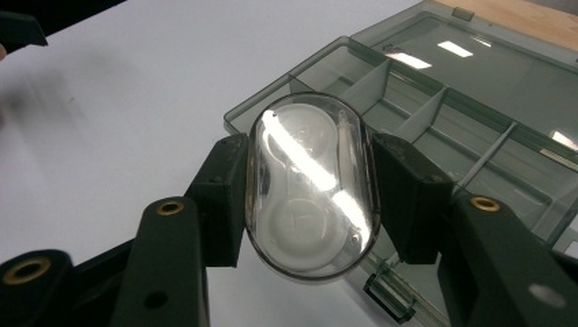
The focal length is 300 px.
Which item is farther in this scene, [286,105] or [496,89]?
[496,89]

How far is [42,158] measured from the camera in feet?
0.88

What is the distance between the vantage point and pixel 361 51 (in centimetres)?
24.0

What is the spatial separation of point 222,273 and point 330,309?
0.234 feet

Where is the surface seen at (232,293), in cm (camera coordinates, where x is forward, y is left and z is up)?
(18.4, 3.5, -8.1)

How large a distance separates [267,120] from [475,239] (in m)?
0.06

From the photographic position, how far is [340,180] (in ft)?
0.30

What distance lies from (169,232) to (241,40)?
31.7 centimetres

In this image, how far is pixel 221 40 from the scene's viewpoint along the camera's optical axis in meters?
0.34

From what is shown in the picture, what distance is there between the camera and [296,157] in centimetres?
8.9

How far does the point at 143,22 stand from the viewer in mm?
389

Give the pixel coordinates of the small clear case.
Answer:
(310, 184)

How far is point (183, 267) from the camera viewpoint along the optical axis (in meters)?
0.05

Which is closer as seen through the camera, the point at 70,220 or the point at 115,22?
the point at 70,220

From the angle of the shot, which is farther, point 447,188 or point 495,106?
point 495,106

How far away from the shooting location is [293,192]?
0.301 feet

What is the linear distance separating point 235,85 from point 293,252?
23.9 centimetres

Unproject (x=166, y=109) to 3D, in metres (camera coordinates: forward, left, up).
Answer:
(0.286, 0.117, 0.053)
